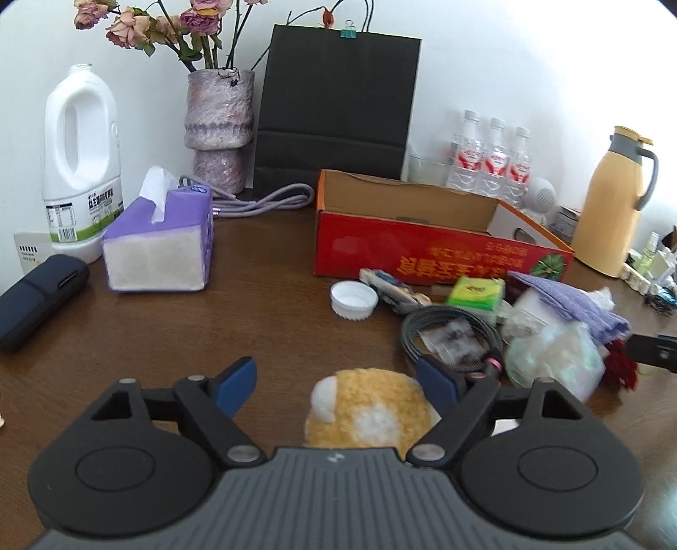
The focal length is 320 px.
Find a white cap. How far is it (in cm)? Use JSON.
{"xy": [353, 299], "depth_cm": 27.4}
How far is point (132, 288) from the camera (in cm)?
25.7
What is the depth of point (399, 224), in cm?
29.8
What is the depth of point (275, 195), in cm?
47.8
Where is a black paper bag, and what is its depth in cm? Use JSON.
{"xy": [339, 110], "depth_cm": 46.5}
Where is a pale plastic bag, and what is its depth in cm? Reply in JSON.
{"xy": [554, 356], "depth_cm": 18.3}
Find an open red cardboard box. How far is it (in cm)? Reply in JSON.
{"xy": [423, 250], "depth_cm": 31.4}
